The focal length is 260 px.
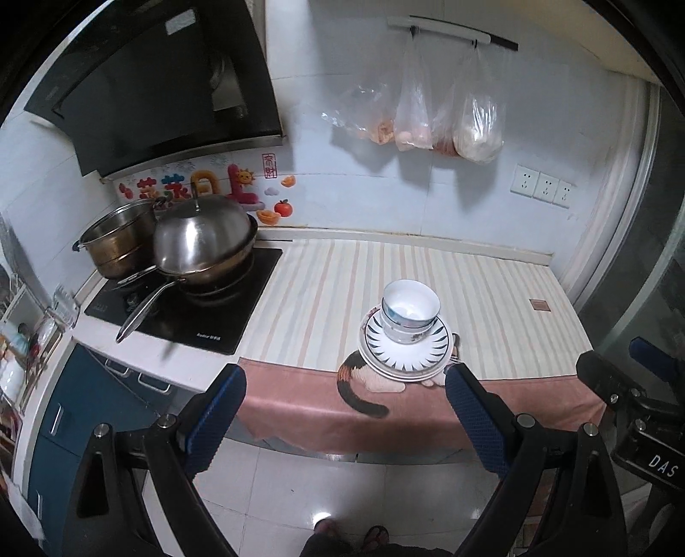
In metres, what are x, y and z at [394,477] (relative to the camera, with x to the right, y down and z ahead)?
(0.218, 0.798, 0.901)

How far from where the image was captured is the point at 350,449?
1.725ft

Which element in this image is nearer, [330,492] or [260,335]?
[260,335]

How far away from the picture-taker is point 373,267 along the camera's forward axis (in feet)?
2.425

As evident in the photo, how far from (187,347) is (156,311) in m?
0.179

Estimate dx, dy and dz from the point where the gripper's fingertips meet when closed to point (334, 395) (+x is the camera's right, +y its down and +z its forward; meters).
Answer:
(-0.017, 0.160, 0.335)

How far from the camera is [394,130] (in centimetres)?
51.3

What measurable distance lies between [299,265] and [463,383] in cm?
68.5

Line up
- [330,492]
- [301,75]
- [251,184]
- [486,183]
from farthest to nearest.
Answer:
[330,492]
[251,184]
[486,183]
[301,75]

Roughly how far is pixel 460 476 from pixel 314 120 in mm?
1440

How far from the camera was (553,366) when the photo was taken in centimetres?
47.8

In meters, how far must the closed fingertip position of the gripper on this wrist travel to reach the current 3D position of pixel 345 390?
0.376

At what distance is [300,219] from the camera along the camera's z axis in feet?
2.646

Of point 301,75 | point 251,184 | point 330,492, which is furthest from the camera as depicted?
point 330,492

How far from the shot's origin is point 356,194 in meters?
0.725

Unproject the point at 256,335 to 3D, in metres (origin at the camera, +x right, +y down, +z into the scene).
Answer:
(-0.198, 0.100, 0.565)

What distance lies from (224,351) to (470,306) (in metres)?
0.610

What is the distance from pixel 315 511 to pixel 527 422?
114.5cm

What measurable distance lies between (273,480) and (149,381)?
715 millimetres

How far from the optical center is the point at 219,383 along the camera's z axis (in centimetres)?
9.1

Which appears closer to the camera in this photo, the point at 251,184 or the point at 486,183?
the point at 486,183

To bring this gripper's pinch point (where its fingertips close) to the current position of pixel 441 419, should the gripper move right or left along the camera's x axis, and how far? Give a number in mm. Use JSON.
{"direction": "right", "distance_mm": 184}

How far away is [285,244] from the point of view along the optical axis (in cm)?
82.2

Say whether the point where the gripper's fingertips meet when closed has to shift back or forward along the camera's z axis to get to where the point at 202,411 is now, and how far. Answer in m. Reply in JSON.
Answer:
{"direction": "back", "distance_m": 0.056}

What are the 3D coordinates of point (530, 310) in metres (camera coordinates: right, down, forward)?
(0.538, 0.055, 0.614)

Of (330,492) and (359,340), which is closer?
(359,340)

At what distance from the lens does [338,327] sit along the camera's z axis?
0.585 m
